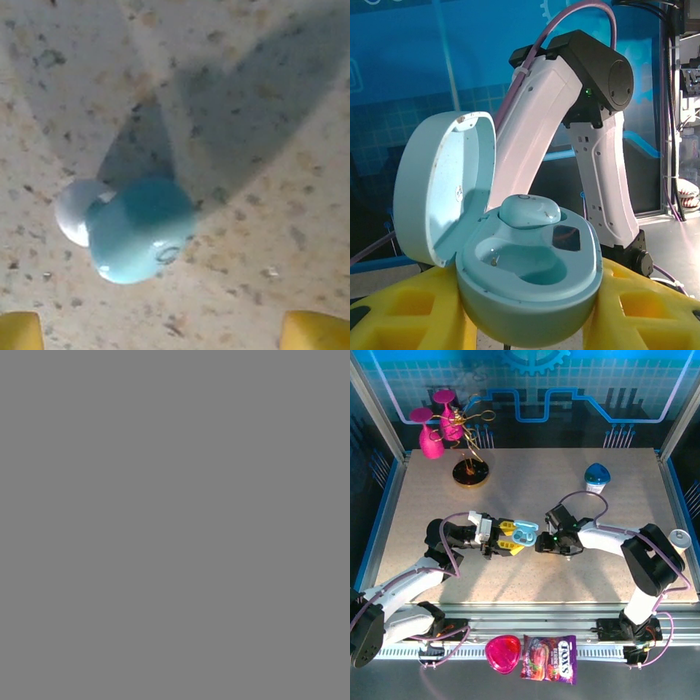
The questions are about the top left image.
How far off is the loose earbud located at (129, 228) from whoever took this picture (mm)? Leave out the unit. 97
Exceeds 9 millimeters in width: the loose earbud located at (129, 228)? yes
